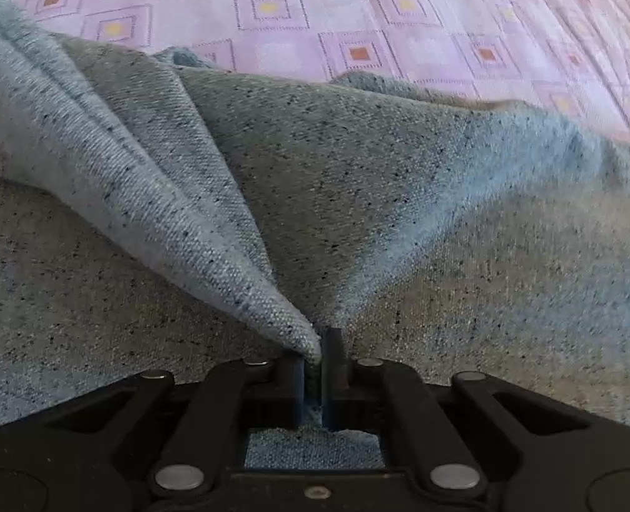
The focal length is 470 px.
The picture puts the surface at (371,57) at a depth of 22 centimetres.
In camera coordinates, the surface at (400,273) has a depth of 15 centimetres.
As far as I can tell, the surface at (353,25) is 22 centimetres from the camera.
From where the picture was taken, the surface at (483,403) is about 8 centimetres away.
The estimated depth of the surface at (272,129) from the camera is 16 centimetres.
